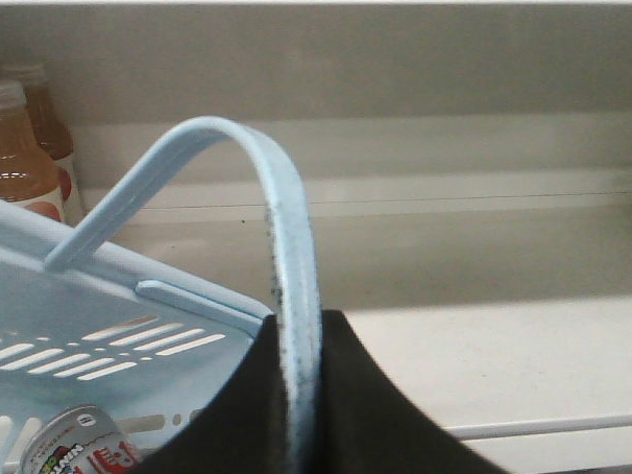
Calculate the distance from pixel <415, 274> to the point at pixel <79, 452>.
350 millimeters

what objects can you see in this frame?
plastic basket, can, two jars, shelving, dark gripper

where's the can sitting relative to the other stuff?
in the blue basket

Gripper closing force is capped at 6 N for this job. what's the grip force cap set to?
6 N

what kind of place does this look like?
It looks like a mostly empty, pale store-style shelf unit.

